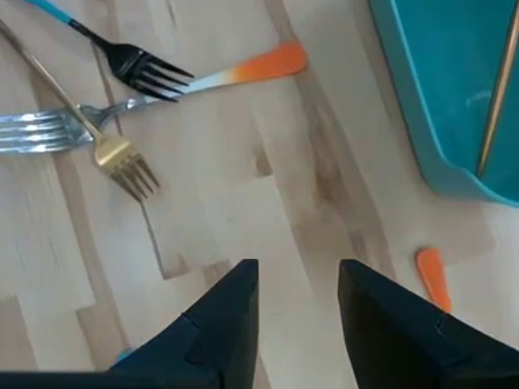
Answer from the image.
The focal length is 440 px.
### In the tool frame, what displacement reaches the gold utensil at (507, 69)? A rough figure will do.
right 144 millimeters; up 41 millimeters; forward 196 millimeters

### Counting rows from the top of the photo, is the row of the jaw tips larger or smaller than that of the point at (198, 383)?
smaller

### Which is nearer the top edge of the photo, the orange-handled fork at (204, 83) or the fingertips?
the orange-handled fork at (204, 83)

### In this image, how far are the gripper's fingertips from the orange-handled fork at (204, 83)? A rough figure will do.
212 millimeters

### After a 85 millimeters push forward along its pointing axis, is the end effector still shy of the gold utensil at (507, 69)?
yep

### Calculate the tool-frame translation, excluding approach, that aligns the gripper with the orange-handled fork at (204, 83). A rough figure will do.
left 52 millimeters; up 31 millimeters

